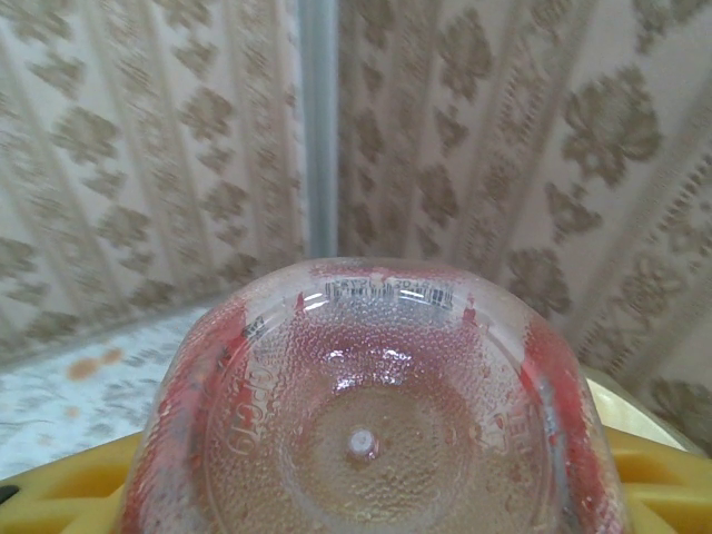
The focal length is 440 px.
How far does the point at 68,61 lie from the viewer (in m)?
0.452

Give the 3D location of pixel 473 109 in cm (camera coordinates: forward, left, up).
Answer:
(35.8, -9.4, 13.0)

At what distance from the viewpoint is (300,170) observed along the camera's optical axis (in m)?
0.680

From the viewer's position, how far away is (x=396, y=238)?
54.8cm

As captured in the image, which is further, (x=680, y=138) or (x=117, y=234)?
(x=117, y=234)

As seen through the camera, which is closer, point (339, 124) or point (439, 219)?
point (439, 219)

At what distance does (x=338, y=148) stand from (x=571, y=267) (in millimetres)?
390

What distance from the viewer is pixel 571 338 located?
0.340 metres

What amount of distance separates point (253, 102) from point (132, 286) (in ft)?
1.091

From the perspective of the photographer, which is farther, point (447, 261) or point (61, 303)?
point (61, 303)

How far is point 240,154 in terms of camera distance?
0.613 metres

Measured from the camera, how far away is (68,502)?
7.1 centimetres

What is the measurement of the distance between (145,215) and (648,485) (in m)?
0.639

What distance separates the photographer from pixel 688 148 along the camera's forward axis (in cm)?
22.8

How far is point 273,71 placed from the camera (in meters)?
0.562

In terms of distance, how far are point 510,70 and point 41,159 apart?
0.510 meters

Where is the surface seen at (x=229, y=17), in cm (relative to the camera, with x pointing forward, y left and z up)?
(49.7, 15.0, 28.8)

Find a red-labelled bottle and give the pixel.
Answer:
[362,412]
